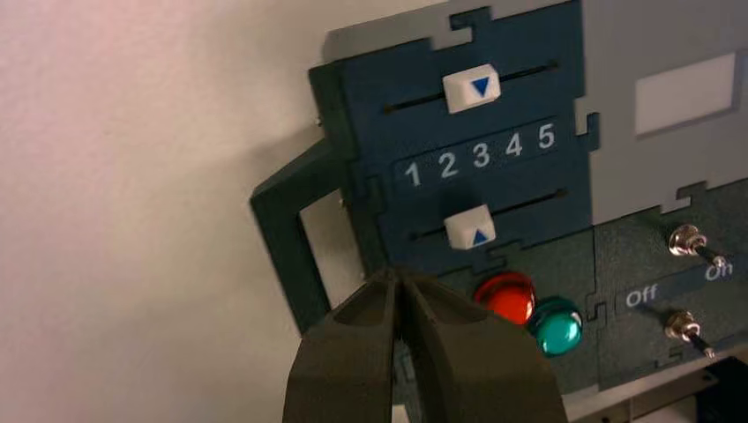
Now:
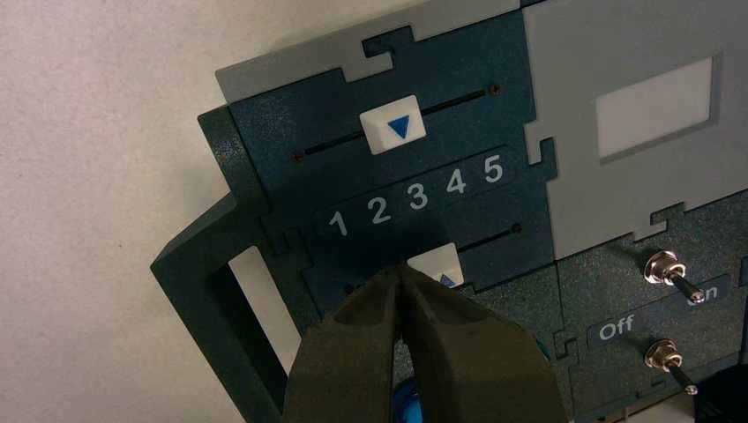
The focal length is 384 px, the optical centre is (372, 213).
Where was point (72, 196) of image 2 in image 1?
[150, 154]
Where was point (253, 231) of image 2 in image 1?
[341, 175]
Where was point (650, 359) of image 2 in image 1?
[670, 329]
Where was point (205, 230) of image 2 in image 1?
[300, 171]
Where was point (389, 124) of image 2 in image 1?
[472, 83]
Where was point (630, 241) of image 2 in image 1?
[658, 214]
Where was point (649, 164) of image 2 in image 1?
[678, 143]
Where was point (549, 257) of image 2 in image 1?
[587, 222]
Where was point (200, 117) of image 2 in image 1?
[310, 71]
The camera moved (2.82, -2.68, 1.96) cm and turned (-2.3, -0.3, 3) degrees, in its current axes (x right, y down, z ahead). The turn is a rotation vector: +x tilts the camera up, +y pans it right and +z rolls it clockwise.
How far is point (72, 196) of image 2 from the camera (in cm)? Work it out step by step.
Match in image 1: (150, 154)
Lens distortion: small
With the camera's turn undone = (150, 154) rotated by (2.3, 0.3, -3) degrees = (148, 150)
Disparity in x = 148 - 72 = 76 px
Pixels from centre = 148 - 372 = -224 px
Depth = (focal length · move right - pixels from centre · move ahead) / disparity = (384 · 2.82 - (-224) · 1.96) / 76 = (1082.88 - (-439.04)) / 76 = 1521.92 / 76 = 20.0 cm
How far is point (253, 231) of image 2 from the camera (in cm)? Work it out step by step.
Match in image 1: (341, 175)
Lens distortion: small
With the camera's turn undone = (341, 175) rotated by (2.3, 0.3, -3) degrees = (341, 161)
Disparity in x = 341 - 253 = 88 px
Pixels from centre = 341 - 372 = -31 px
Depth = (focal length · move right - pixels from centre · move ahead) / disparity = (384 · 2.82 - (-31) · 1.96) / 88 = (1082.88 - (-60.76)) / 88 = 1143.64 / 88 = 13.0 cm
